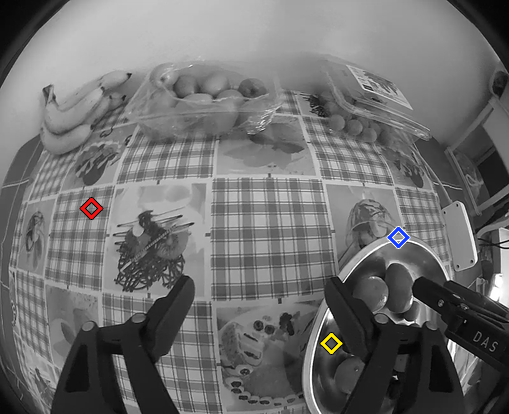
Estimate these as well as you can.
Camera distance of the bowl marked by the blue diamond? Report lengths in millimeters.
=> 171
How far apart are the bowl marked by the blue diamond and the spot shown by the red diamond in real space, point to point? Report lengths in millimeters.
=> 358
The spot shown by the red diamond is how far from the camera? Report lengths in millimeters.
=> 177
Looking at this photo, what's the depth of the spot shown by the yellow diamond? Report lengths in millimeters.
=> 158
